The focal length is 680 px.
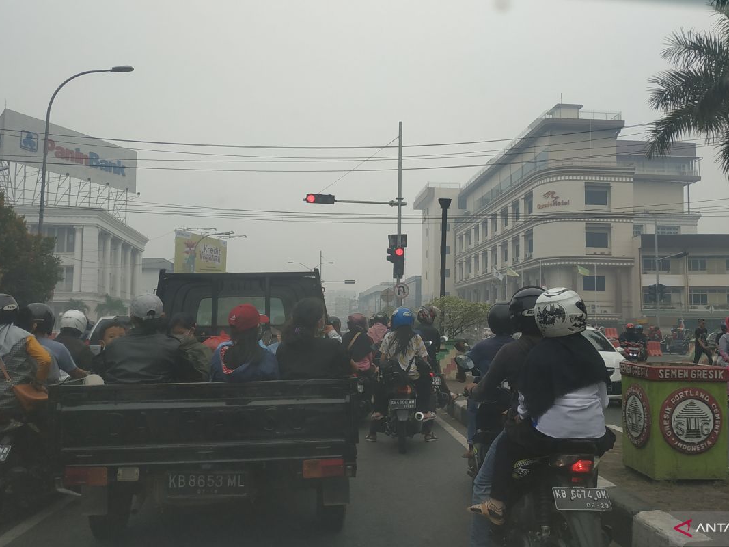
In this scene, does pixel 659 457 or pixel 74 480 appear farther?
pixel 659 457

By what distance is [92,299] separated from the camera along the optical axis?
73123mm

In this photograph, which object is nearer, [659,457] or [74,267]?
[659,457]

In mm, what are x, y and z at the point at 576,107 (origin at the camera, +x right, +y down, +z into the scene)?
(20880, -16325, 66187)

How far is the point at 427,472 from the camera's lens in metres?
7.18

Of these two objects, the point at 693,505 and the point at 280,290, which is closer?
the point at 693,505

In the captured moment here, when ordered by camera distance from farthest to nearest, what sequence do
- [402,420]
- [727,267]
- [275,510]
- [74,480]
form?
[727,267] → [402,420] → [275,510] → [74,480]

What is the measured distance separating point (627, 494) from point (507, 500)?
6.65 feet

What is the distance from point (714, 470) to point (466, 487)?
2206 mm

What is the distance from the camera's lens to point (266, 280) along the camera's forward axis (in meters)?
8.67

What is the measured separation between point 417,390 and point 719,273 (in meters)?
62.3

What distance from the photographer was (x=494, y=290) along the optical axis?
238 feet

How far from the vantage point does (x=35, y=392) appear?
17.7 ft

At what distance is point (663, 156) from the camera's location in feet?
61.6

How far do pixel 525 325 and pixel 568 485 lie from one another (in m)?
1.26

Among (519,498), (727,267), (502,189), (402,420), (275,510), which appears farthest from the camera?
(502,189)

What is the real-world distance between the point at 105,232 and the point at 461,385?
66.8m

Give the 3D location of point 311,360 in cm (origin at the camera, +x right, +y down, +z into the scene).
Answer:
(-40, 67, 521)

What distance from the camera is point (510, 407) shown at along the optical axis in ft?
16.1

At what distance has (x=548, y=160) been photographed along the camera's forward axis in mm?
60543

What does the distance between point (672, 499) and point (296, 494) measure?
3207mm

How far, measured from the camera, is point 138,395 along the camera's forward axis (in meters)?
4.46

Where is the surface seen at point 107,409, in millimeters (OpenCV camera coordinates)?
(-1647, 871, 4386)
